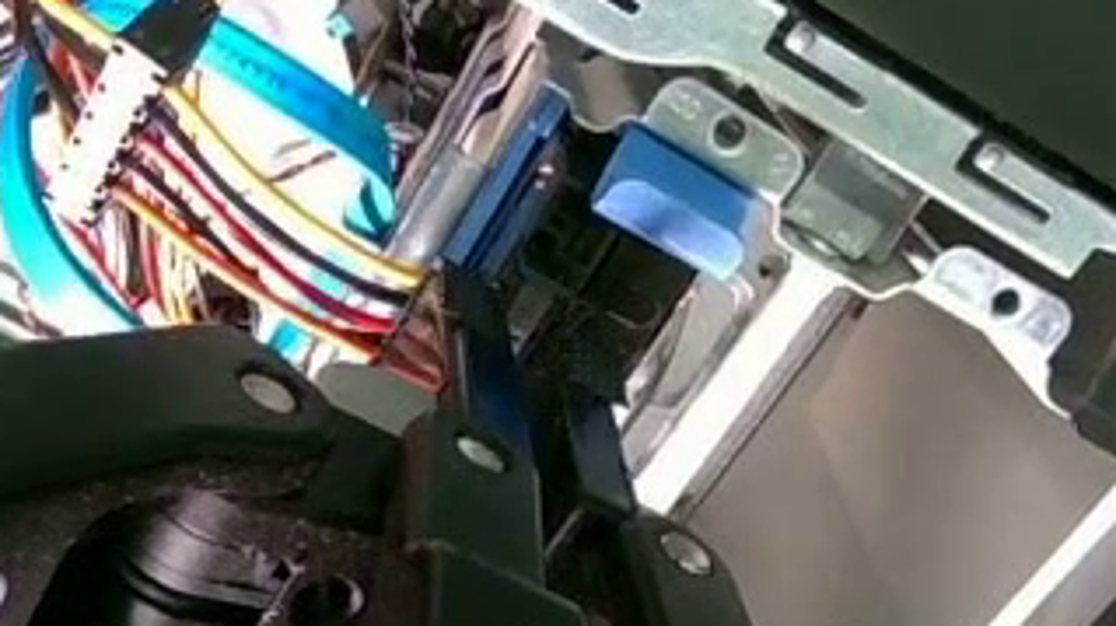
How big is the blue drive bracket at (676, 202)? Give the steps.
True span ≈ 1.6 cm
Edges: (609, 165), (744, 240)
Span in pixels = √((744 - 609)² + (240 - 165)²) = 154 px
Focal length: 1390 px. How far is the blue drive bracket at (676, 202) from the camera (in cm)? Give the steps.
Distance from the camera = focal length × true span / span in pixels = 1390 × 1.6 / 154 = 14.4 cm
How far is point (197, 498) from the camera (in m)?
0.106
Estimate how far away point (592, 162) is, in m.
0.156
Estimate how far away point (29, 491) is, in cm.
8.9
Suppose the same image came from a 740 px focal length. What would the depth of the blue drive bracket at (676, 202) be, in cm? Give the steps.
Distance from the camera = focal length × true span / span in pixels = 740 × 1.6 / 154 = 7.7 cm
